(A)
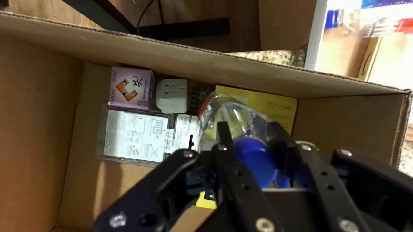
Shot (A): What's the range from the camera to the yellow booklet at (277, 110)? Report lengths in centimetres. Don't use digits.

Thirty-nine centimetres

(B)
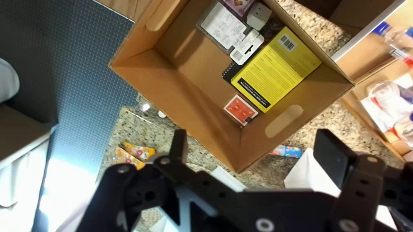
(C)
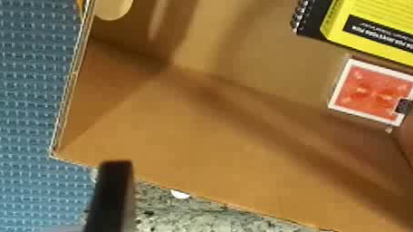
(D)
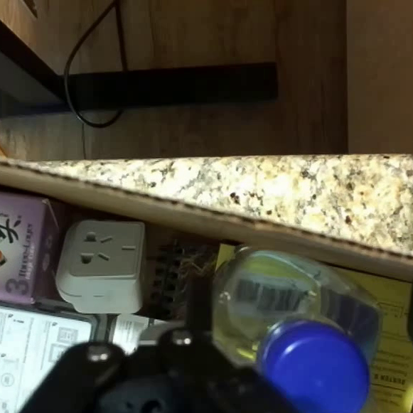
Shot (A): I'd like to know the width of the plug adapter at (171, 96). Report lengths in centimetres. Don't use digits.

Five centimetres

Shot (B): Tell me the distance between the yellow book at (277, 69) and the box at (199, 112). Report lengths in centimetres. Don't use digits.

Twenty-five centimetres

